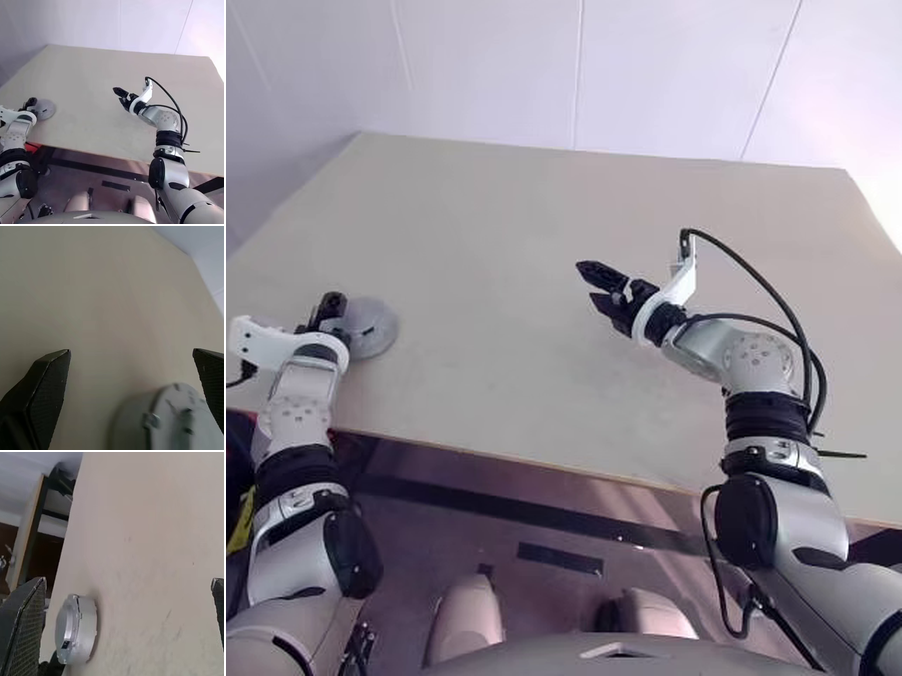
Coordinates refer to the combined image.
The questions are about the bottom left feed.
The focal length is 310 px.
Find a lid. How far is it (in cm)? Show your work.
Pixel: (74, 628)
Edges: (76, 594), (76, 663)
Apparent size = 663 − 594 = 69 px
Real size ≈ 8.8 cm
Distance from the camera = focal length × real size / apparent size = 310 × 8.8 / 69 = 39.5 cm
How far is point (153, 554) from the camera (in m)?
0.296
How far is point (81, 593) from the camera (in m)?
0.473
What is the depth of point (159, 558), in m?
0.282
